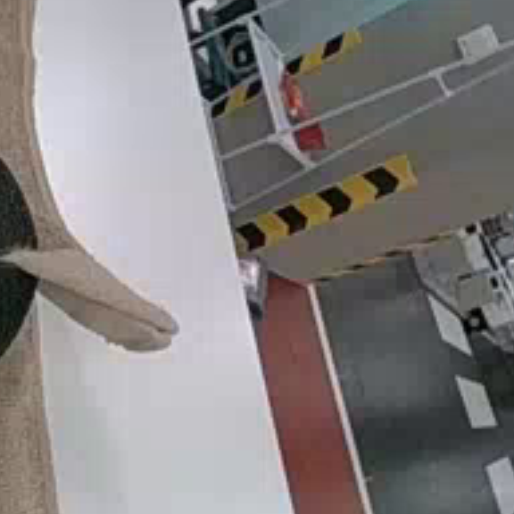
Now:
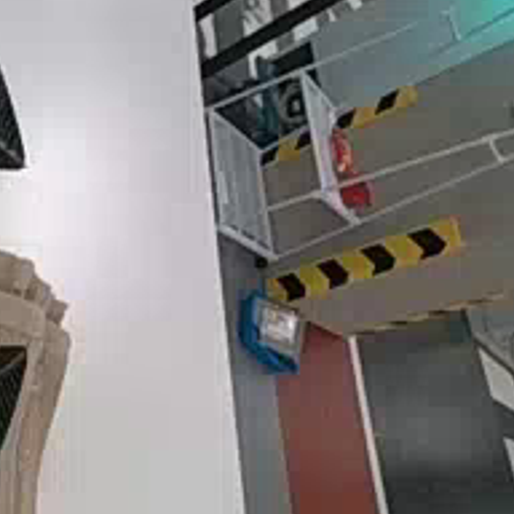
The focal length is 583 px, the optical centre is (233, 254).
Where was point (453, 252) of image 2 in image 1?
[406, 190]
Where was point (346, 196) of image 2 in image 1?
[300, 139]
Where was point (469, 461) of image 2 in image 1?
[426, 399]
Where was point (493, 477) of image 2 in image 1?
[448, 412]
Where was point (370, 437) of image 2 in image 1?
[335, 380]
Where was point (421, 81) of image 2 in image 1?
[366, 23]
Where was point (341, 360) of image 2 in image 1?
[303, 307]
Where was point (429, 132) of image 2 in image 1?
[377, 72]
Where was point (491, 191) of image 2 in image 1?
[439, 125]
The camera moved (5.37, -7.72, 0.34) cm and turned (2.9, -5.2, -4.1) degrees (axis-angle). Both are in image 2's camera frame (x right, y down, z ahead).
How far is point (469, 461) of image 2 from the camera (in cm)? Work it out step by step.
Same point in image 1: (426, 399)
Lens distortion: small
Corrected for the turn = (426, 399) rotated by (-2.9, 5.2, 4.1) degrees = (477, 453)
Parallax in x = 477 - 469 = 8 px, too small to triangulate
Depth by eye ≈ 441.9 cm
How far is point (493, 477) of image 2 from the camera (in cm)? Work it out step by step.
Same point in image 1: (448, 412)
Lens distortion: small
Corrected for the turn = (448, 412) rotated by (-2.9, 5.2, 4.1) degrees = (501, 469)
Parallax in x = 501 - 493 = 8 px, too small to triangulate
Depth by eye ≈ 488.5 cm
